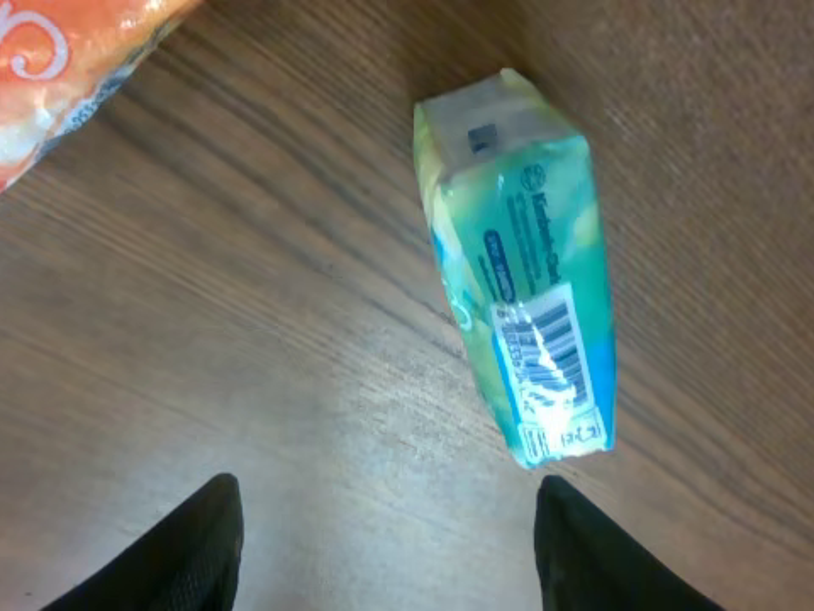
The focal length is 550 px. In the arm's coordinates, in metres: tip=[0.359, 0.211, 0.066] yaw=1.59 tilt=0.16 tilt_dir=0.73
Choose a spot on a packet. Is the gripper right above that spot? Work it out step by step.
Packet: pixel (501, 153)
Spot straight below the gripper: (355, 292)
Error right in the picture: about 0.022 m
Error up in the picture: about 0.054 m
Picture right, in the arm's axes = (cos(yaw), sin(yaw)) = (cos(1.59), sin(1.59)) = (-0.019, 1.000)
Picture up, in the arm's axes = (-sin(yaw), cos(yaw)) = (-1.000, -0.019)
Move = error right * picture right + error up * picture up = 0.022 * (-0.019, 1.000) + 0.054 * (-1.000, -0.019) = (-0.054, 0.021) m
Goal = tip + move = (0.359, 0.211) + (-0.054, 0.021) = (0.305, 0.232) m
Distance to move = sqrt((-0.054)^2 + 0.021^2) = 0.058 m
Lined up (within 0.02 m)? 0.058 >= 0.02, so no
